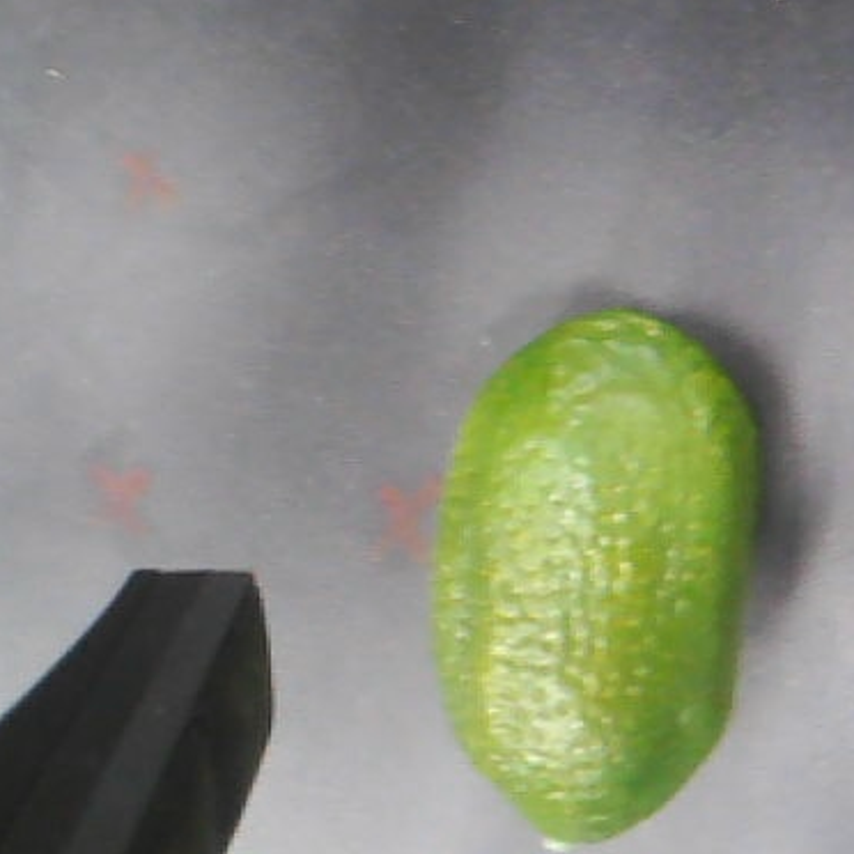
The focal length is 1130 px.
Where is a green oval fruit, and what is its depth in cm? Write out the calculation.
Pixel: (602, 480)
Edge pixels: (557, 839), (622, 310)
Size in pixels = sqrt((622 - 557)^2 + (839 - 310)^2) = 533 px
Actual size ≈ 8.1 cm
Distance = focal length * actual size / size in pixels = 1130 * 8.1 / 533 = 17.2 cm
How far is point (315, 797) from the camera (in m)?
0.21
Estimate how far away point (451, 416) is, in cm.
21.1
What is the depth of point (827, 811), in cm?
20.5
